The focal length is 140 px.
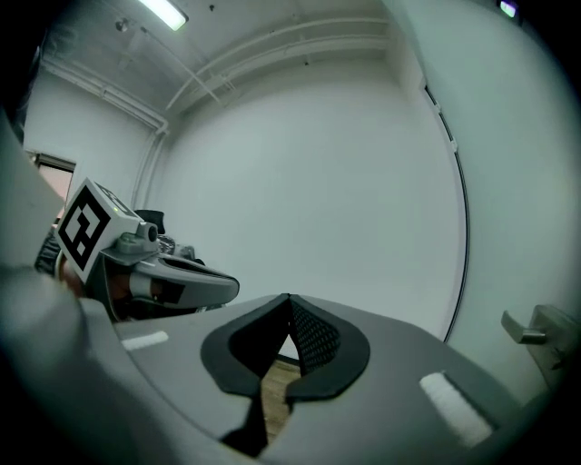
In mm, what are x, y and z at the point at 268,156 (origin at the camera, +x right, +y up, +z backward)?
(-194, 612, -1059)

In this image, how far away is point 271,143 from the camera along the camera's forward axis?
3.488 ft

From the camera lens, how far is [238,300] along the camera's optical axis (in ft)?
3.339

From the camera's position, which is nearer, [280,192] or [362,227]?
[362,227]

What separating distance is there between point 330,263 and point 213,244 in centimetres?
99.7

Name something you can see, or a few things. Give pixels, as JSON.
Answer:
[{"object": "handle", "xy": [540, 327]}]

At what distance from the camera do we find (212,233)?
1.149m

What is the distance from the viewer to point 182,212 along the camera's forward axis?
131.9 centimetres

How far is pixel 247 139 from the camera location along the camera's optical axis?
114.7 centimetres

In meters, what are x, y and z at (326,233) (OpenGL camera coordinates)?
(0.227, -0.026, -0.875)

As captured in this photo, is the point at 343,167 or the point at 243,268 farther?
the point at 243,268

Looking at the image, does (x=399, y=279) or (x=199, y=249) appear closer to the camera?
(x=399, y=279)

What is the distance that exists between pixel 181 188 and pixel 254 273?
1.423 meters

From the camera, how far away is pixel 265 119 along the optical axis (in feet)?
3.660

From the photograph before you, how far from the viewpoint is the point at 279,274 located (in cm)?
94.2

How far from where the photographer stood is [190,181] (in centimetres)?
134.1

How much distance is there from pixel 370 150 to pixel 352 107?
0.474 meters

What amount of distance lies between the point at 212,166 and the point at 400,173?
1658 mm
